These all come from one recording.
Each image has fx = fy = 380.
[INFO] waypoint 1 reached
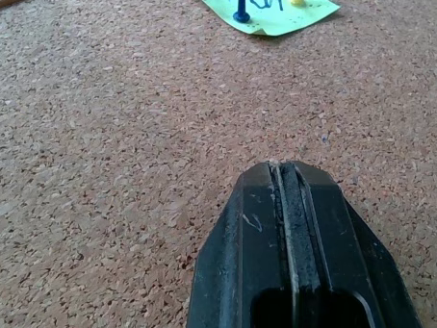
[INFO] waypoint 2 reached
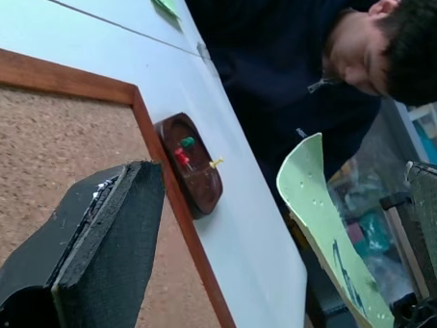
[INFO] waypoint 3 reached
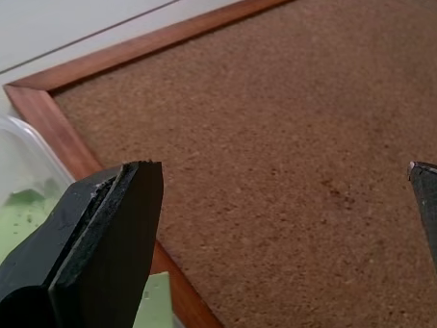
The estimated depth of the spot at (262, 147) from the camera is 23.1 cm.
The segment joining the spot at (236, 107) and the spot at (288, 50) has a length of 7.7 cm.
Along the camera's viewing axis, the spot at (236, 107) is 24.7 cm out.
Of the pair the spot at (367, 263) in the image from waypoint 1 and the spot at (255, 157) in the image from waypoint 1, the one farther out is the spot at (255, 157) in the image from waypoint 1.
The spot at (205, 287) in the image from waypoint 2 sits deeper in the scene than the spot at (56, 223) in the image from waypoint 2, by 19.9 cm.
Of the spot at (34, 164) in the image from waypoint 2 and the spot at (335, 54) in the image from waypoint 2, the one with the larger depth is the spot at (335, 54) in the image from waypoint 2.
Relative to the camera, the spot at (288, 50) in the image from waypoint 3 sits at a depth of 28.7 cm.
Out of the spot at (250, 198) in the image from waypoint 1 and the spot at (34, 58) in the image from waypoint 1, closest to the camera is the spot at (250, 198) in the image from waypoint 1.
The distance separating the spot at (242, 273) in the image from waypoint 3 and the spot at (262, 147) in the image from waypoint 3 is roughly 8.0 cm.
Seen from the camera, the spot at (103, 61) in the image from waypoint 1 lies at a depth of 14.4 cm.
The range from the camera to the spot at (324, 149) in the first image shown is 11.9 cm.
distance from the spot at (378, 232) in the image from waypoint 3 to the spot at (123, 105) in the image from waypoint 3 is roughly 16.6 cm
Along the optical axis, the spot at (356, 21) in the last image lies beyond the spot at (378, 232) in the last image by 11.9 cm.
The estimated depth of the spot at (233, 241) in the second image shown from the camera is 37.6 cm.
